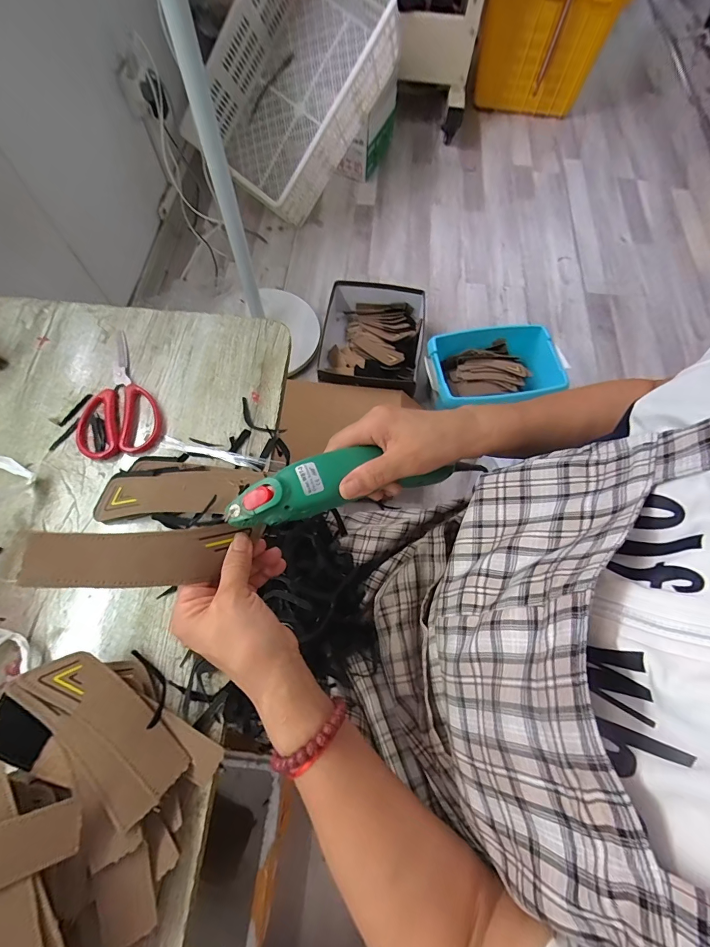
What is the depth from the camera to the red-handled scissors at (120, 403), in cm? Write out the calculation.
Edges: (126, 343), (76, 445)
Physical size across the view ~ 14.7 cm
Size in the image = sqrt((126 - 76)**2 + (445 - 343)**2) = 114 px
Focal length ~ 390 px
Distance = focal length * physical size / size in the image = 390 * 14.7 / 114 = 50.3 cm
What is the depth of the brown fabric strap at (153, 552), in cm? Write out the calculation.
Edges: (23, 550), (254, 539)
Physical size across the view ~ 16.6 cm
Size in the image = sqrt((254 - 23)**2 + (550 - 539)**2) = 231 px
Distance = focal length * physical size / size in the image = 390 * 16.6 / 231 = 28.0 cm
